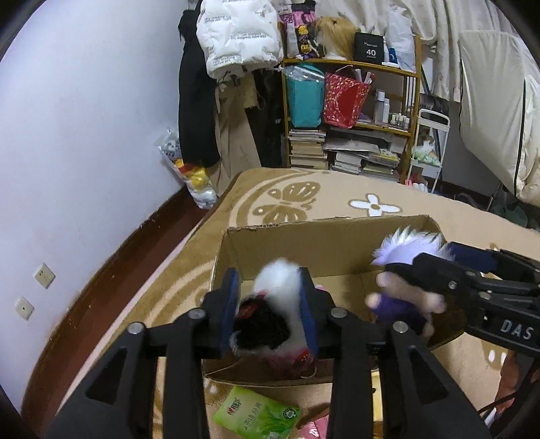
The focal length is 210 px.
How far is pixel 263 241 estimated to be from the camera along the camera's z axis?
0.739 ft

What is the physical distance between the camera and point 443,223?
14.17 inches

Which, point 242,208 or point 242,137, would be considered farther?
point 242,137

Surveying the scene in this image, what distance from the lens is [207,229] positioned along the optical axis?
16.26 inches

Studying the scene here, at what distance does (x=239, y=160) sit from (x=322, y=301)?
3.694ft

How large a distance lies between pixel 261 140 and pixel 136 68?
81.2cm

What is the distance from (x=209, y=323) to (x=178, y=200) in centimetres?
127.1

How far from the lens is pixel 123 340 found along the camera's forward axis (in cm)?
5.3

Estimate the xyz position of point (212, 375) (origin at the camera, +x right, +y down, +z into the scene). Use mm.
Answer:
(-39, 110, 114)

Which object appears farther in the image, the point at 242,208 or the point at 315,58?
the point at 315,58

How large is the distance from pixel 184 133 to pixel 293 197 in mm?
758

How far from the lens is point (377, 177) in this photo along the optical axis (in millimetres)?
1072

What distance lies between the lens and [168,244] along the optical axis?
41.68 inches

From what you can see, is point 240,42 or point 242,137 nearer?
point 240,42

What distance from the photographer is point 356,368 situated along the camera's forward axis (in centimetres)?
4.6

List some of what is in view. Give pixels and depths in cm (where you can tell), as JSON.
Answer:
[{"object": "wall", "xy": [84, 135]}, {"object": "doll", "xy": [402, 270]}, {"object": "open cardboard box", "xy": [304, 243], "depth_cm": 22.7}, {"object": "green packet", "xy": [257, 414]}]

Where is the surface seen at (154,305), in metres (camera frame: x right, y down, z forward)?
(-0.179, 0.135, 0.277)

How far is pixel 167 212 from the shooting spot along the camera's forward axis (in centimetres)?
115.7
